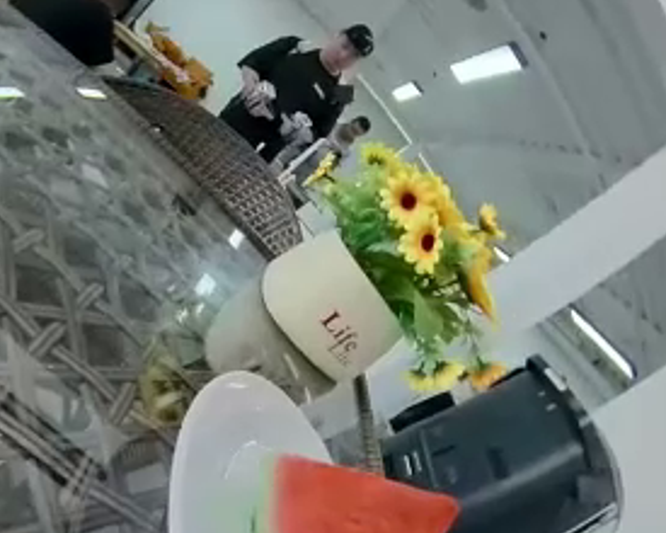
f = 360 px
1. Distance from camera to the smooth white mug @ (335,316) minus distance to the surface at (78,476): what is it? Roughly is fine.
Approximately 20 cm.
